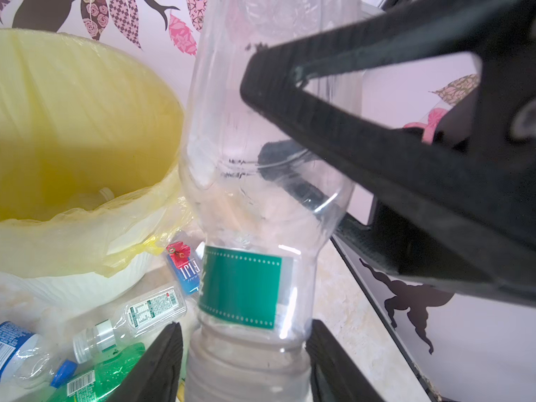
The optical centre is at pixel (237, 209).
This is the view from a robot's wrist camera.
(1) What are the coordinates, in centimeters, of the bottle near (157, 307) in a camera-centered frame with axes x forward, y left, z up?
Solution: (38.4, 13.8, -16.1)
